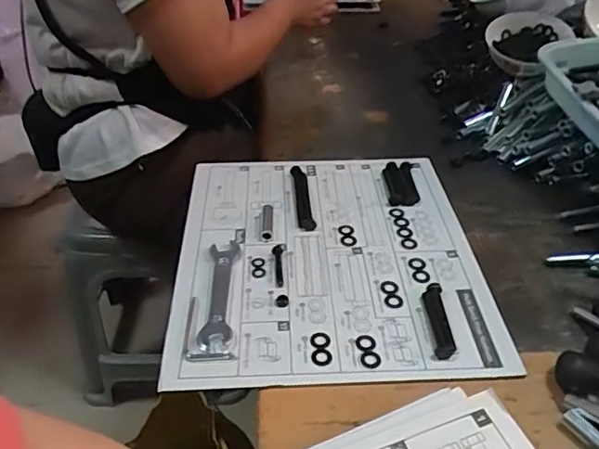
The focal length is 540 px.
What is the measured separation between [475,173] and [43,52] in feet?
2.447

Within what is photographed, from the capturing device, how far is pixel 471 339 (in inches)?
20.88

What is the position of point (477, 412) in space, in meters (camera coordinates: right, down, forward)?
(0.141, 0.149, 0.429)

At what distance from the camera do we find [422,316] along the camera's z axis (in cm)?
55.4

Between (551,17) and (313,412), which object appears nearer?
(313,412)

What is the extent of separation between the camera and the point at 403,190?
72.0 centimetres

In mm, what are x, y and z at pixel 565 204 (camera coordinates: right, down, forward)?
(342, -26, 698)

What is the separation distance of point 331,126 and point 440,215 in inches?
11.81

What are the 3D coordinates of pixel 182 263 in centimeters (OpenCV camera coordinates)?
(-12.3, 4.2, 57.2)

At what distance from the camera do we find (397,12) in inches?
53.00

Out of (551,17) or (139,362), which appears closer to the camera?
(551,17)

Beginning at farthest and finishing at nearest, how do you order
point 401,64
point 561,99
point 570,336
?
1. point 401,64
2. point 561,99
3. point 570,336

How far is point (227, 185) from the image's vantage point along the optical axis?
0.745m

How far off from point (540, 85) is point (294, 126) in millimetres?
392

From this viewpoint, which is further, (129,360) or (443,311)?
(129,360)

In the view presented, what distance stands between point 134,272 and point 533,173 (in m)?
0.779

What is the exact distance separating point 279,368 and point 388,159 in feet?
1.288

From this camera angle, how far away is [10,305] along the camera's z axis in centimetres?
176.3

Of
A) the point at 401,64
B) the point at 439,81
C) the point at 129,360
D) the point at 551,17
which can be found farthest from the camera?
the point at 129,360

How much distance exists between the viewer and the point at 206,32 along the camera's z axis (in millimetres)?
892

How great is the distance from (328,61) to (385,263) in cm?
63.9

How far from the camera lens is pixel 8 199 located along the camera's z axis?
6.816 feet

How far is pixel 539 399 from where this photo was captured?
48.5 cm
